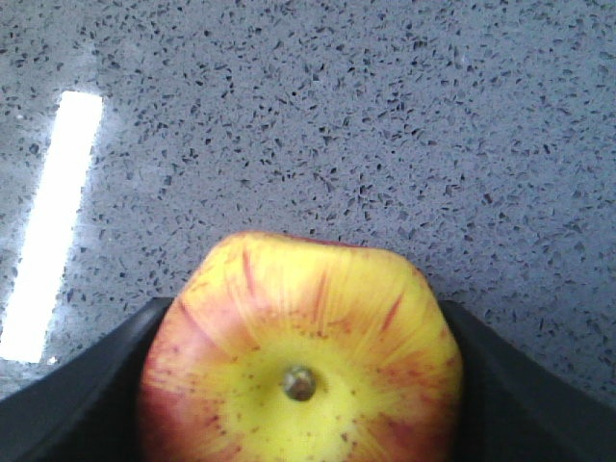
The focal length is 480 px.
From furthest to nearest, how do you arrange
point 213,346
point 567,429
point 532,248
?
1. point 532,248
2. point 213,346
3. point 567,429

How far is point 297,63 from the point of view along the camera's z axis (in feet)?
0.524

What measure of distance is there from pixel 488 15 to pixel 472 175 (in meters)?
0.055

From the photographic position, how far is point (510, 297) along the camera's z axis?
151 millimetres

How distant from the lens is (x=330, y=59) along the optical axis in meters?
0.159

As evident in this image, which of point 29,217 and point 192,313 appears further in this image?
point 29,217

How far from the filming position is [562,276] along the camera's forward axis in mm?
148

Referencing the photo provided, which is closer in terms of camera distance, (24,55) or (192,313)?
(192,313)

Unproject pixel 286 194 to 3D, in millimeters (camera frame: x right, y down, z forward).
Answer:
(-6, -7, 156)

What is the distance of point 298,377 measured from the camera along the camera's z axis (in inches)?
3.65

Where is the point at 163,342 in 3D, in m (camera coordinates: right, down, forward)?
(-0.027, 0.024, 0.092)

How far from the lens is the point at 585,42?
0.506ft

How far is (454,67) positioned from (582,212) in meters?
0.061

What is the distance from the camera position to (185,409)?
71 mm

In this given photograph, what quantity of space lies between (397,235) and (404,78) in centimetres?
5.2

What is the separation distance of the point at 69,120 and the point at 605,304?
188mm

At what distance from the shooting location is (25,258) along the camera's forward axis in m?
0.160

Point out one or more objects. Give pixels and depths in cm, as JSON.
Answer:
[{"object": "apple", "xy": [300, 366], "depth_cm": 9.4}]
